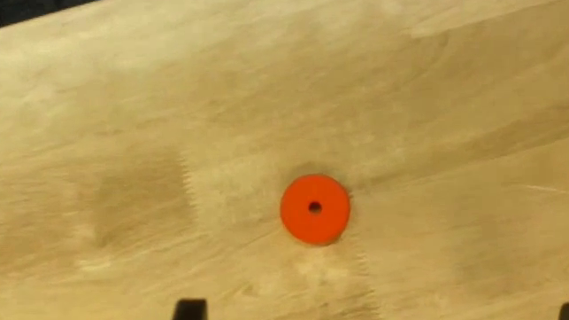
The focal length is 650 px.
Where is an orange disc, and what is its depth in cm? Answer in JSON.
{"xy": [316, 199], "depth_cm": 34.8}
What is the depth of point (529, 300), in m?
0.350
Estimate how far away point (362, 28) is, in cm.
36.1
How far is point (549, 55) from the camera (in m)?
0.356
